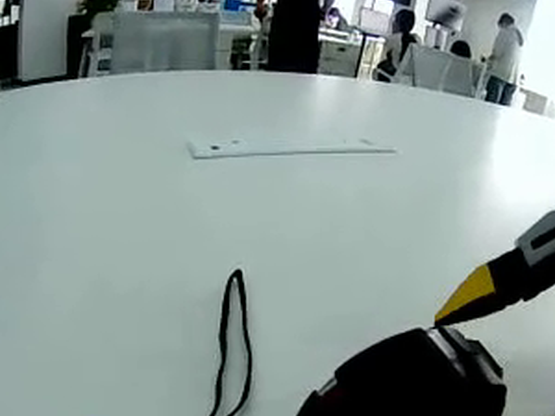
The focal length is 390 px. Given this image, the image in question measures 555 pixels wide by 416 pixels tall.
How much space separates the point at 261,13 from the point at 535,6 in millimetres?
4653

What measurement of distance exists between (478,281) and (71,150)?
480 millimetres

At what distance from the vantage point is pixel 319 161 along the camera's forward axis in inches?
19.37

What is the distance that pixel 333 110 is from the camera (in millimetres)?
741

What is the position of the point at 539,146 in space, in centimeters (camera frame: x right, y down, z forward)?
(68.5, -18.7, 87.0)

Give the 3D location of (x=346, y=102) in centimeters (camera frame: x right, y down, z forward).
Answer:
(14.2, -23.1, 81.9)

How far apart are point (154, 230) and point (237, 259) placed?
81mm

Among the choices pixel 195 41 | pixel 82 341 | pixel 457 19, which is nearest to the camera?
pixel 82 341

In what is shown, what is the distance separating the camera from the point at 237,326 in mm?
234

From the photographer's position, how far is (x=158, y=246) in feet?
0.983

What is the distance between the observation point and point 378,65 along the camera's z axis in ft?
10.512

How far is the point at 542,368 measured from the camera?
211 millimetres

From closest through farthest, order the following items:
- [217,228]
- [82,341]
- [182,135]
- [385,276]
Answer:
[82,341] → [385,276] → [217,228] → [182,135]

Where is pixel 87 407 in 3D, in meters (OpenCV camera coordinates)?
(-0.106, 0.098, 0.170)

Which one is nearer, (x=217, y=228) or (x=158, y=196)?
(x=217, y=228)

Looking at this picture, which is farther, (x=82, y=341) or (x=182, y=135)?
(x=182, y=135)

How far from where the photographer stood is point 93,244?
293mm

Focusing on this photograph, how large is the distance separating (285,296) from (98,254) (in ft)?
0.494

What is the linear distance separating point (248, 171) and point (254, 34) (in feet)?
9.790

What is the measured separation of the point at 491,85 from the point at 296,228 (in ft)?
14.032

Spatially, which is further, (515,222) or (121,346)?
(515,222)

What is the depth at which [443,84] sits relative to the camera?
5.301 feet

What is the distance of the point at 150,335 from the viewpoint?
0.221 m
